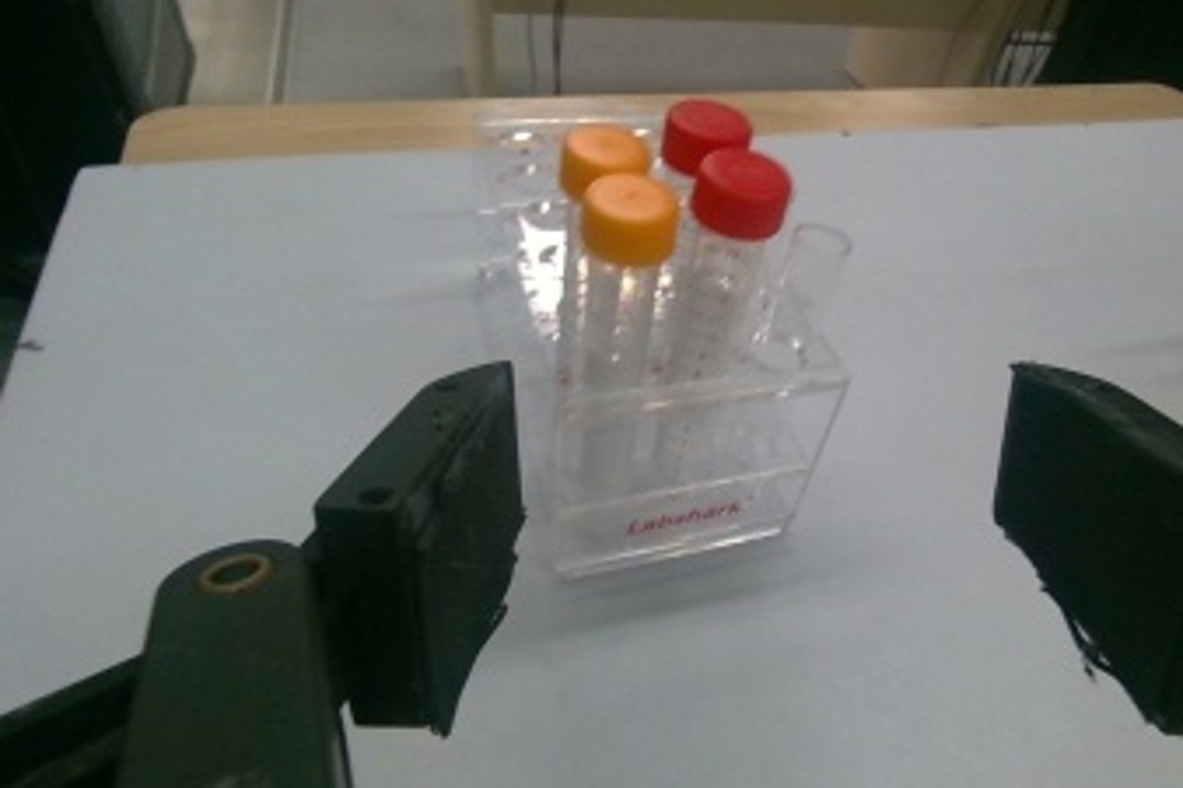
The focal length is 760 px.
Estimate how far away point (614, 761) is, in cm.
19.4
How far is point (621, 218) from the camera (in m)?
0.155
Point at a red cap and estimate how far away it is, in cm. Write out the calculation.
Pixel: (740, 194)
Edge pixels: (699, 183), (784, 204)
Span in the image = √((784 − 699)² + (204 − 183)²) = 88 px
Physical span ≈ 1.9 cm
Distance from the camera = focal length × physical span ÷ span in the image = 760 × 1.9 ÷ 88 = 16.4 cm
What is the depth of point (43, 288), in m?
0.286
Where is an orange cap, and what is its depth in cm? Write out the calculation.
Pixel: (628, 218)
Edge pixels: (582, 220), (677, 220)
Span in the image = 677 − 582 = 95 px
Physical span ≈ 2.0 cm
Distance from the camera = focal length × physical span ÷ span in the image = 760 × 2.0 ÷ 95 = 16.0 cm
